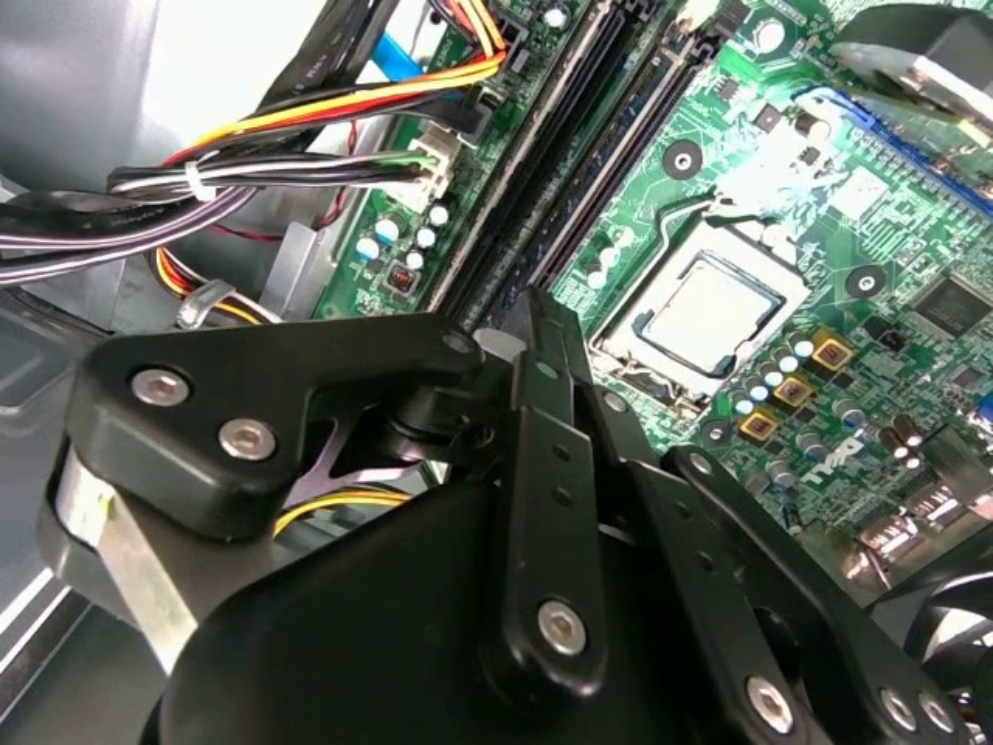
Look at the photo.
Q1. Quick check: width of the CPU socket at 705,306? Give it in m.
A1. 0.066 m.

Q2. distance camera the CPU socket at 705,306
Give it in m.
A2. 0.207 m.

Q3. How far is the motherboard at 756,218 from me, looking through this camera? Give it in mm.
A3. 194 mm.

